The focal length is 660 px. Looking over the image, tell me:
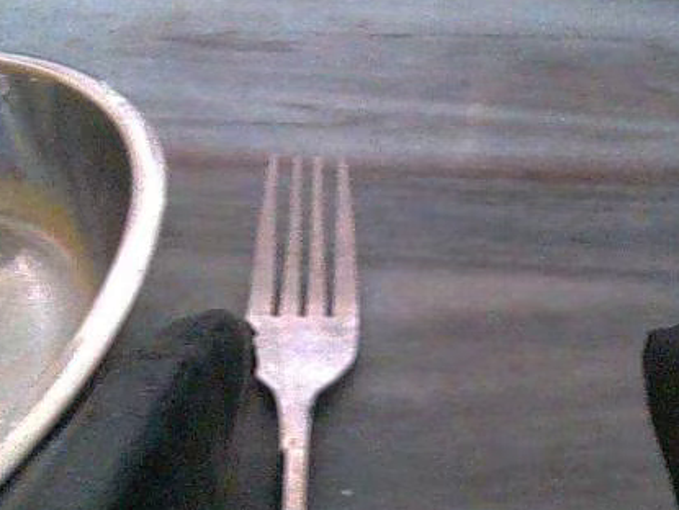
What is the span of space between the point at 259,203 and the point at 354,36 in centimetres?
10.0

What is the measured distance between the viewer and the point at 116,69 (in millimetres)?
215

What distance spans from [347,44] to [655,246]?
0.127 metres

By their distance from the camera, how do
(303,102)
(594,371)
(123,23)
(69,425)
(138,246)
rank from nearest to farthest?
(69,425) < (138,246) < (594,371) < (303,102) < (123,23)

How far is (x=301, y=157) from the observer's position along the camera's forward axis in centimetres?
17.9

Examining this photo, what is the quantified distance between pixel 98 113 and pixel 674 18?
0.225 meters

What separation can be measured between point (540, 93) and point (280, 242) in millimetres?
107

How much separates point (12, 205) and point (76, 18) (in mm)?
122

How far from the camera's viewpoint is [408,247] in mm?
153

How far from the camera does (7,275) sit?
136mm

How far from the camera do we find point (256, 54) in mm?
224

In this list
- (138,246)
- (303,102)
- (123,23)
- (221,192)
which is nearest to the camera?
(138,246)

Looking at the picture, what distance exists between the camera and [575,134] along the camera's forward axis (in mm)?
191

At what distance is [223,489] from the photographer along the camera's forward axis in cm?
8.6

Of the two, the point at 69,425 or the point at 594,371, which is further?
the point at 594,371

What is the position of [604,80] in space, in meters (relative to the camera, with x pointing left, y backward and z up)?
(-0.088, -0.216, 0.058)

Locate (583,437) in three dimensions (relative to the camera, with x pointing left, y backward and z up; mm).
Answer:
(-45, -116, -33)

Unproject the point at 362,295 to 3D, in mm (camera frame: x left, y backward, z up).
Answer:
(-5, -142, -9)

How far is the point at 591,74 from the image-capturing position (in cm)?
22.0

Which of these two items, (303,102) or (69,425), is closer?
(69,425)

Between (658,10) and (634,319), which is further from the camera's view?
(658,10)

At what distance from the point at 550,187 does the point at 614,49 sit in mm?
93

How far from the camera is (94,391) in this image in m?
0.074
